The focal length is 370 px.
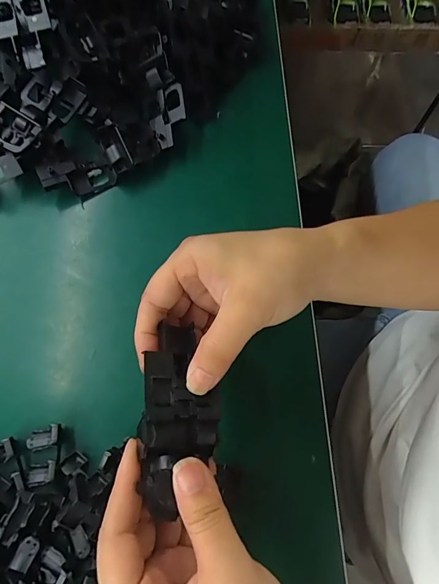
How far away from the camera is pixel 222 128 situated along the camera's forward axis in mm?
354

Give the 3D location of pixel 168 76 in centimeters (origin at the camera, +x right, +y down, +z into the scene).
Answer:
(-4.4, -18.6, 32.0)

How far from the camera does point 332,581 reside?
220 mm

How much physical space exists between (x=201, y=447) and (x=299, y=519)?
9.5 centimetres

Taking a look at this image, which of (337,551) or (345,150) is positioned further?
(345,150)

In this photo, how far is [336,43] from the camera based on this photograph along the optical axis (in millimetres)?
690

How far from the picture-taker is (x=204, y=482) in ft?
0.565

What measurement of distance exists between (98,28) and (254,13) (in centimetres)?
16.3

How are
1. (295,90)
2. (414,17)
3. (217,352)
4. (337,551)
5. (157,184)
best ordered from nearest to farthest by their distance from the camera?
(217,352) → (337,551) → (157,184) → (414,17) → (295,90)

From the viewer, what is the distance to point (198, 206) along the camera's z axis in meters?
0.342

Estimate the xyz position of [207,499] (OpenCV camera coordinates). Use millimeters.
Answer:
(-5, 95, 169)

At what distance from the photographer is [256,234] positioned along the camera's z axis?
217 millimetres

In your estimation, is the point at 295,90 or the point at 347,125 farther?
the point at 347,125

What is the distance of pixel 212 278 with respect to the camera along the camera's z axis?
0.207m

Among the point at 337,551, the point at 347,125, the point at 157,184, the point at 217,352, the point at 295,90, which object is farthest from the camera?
the point at 347,125

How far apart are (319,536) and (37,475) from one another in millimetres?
185

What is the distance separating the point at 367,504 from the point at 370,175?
22.97 inches

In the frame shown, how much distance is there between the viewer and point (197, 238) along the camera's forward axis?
0.707 feet

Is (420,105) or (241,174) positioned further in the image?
(420,105)

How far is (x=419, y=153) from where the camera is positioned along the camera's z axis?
62.6 cm

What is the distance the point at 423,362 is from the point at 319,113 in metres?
1.075

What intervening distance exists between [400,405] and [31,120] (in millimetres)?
393

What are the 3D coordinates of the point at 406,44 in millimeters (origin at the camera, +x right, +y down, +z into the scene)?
(354, -468, 699)
